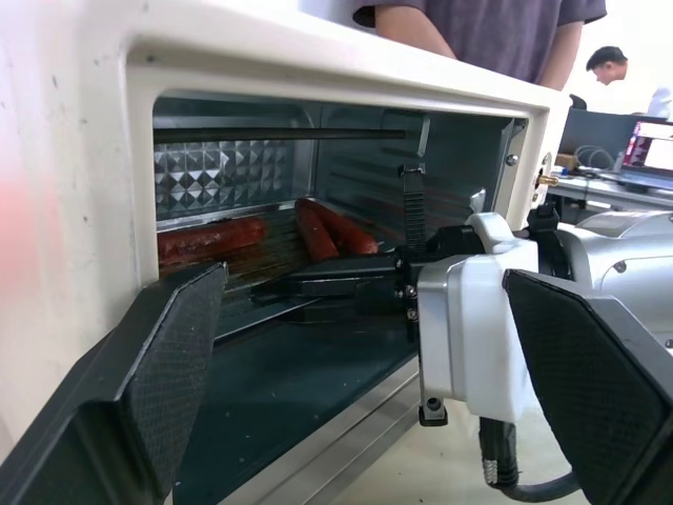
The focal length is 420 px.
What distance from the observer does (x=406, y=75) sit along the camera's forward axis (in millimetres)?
140

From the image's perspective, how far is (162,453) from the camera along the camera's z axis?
67 millimetres

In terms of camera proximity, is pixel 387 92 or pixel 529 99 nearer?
pixel 387 92

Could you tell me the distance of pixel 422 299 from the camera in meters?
0.125

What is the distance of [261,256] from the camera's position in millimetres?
373

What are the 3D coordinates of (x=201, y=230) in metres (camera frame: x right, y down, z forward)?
(-0.113, -0.019, 0.347)

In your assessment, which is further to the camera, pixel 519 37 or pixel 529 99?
pixel 519 37

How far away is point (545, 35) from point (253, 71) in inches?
39.69

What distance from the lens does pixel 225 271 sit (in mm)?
104

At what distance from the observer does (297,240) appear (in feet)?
1.338

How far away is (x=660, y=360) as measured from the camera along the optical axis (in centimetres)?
6.3

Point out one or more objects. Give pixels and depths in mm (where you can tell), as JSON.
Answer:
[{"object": "person", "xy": [493, 31], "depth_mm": 838}, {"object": "tray", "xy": [263, 268]}]

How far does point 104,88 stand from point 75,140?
0.038 ft

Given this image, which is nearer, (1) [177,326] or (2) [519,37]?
(1) [177,326]

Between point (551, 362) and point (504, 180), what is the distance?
0.235 m

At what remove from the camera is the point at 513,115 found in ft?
0.786

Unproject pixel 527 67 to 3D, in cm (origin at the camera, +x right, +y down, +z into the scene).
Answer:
(41.7, -40.6, 89.4)

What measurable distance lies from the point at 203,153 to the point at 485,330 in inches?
13.18
